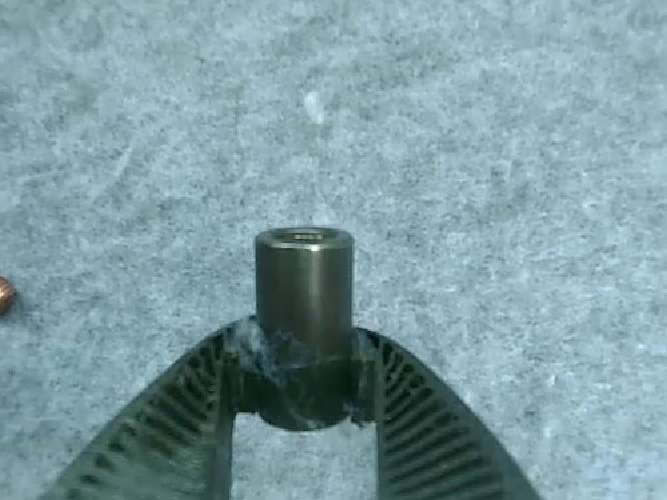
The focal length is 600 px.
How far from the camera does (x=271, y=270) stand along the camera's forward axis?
3.94 inches

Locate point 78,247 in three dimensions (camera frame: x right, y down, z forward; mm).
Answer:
(-70, -1, 165)

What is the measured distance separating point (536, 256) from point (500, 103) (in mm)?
42

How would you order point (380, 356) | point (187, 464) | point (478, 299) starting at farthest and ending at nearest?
point (478, 299) > point (380, 356) > point (187, 464)

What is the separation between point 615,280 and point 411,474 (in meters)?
0.096

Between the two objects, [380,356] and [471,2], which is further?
[471,2]

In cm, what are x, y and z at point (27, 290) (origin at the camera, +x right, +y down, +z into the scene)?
(-8.3, 1.1, 16.6)

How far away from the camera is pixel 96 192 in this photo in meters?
0.166

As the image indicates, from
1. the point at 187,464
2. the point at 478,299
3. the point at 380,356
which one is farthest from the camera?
the point at 478,299

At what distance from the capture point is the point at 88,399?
16.3 cm

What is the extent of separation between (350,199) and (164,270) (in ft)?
0.176

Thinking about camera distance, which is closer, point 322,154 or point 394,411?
point 394,411

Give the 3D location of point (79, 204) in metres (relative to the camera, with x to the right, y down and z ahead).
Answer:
(-0.070, -0.013, 0.166)

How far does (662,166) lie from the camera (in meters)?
0.158

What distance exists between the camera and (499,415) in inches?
6.17

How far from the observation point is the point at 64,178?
0.166 meters

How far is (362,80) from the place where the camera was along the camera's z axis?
0.536 ft

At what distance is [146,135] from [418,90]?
0.249 feet

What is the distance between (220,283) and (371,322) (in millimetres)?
42

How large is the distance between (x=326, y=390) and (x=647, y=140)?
0.114m

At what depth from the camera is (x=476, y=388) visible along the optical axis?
15.7 centimetres

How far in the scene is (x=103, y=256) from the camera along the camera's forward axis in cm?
16.5

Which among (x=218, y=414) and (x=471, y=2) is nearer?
(x=218, y=414)
